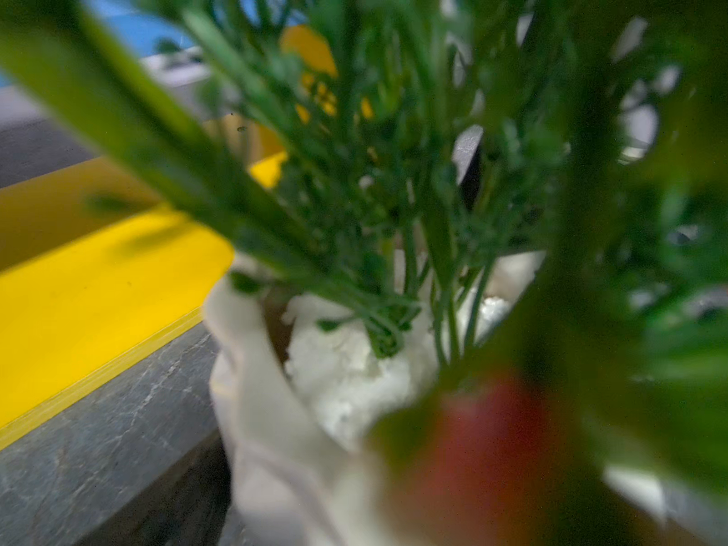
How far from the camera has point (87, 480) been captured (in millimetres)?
148

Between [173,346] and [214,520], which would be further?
[173,346]

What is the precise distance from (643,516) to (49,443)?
232mm

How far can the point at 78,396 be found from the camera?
0.560ft

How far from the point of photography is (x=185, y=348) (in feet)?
0.616

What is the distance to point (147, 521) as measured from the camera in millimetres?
63

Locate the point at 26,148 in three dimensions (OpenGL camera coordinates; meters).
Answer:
(-0.326, 0.114, -0.312)

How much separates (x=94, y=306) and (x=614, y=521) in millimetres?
251

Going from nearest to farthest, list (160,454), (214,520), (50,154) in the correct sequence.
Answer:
(214,520) < (160,454) < (50,154)

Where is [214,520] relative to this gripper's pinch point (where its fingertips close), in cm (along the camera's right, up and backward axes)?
(-4.6, -1.4, 0.9)

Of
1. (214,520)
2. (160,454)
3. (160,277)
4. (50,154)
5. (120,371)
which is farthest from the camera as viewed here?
(50,154)

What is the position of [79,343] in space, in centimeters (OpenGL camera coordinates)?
(-15.7, -3.6, -17.8)

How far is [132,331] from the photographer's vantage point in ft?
0.601

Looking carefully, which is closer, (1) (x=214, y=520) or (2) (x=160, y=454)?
(1) (x=214, y=520)

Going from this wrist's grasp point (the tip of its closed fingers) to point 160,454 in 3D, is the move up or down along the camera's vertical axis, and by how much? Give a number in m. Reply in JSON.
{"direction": "down", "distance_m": 0.033}

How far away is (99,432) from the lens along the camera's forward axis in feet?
0.527

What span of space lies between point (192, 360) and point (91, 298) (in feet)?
0.244

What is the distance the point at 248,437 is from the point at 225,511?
0.035m

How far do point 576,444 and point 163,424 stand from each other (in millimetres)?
181

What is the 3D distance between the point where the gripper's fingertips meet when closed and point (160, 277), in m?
0.180

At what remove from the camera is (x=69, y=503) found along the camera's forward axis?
5.63 inches

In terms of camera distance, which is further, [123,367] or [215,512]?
[123,367]

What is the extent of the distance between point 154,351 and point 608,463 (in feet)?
0.704

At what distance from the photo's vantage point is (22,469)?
0.496ft

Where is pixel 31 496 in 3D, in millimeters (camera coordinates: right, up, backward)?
(-147, -93, -145)

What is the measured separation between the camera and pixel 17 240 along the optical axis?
0.723 feet
